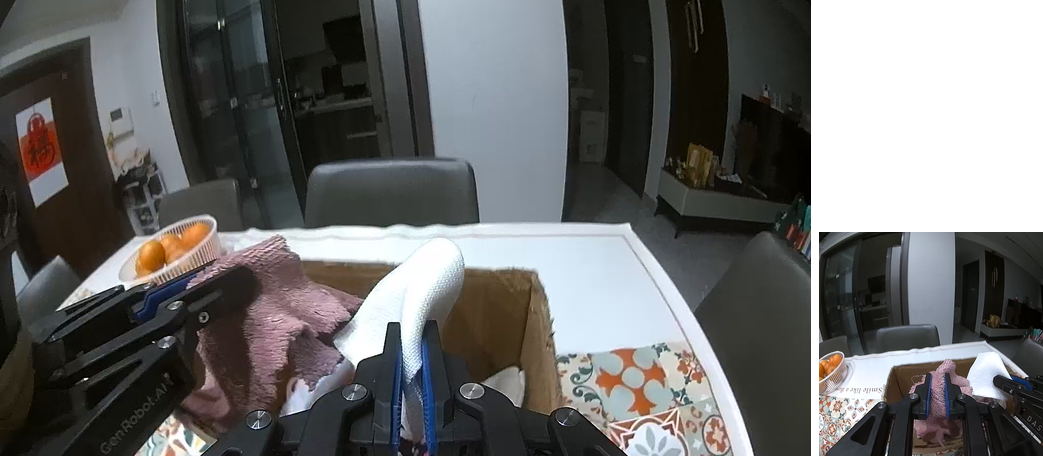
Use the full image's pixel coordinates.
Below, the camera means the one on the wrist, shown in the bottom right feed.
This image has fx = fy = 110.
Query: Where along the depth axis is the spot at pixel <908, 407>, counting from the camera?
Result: 6.5 cm.
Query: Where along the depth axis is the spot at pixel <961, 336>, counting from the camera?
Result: 255.2 cm.
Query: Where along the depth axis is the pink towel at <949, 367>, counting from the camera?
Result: 12.8 cm.
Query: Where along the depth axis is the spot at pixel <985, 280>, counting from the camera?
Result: 186.2 cm.
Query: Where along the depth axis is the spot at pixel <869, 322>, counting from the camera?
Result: 285.6 cm.
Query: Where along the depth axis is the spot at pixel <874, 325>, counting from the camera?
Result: 292.6 cm.
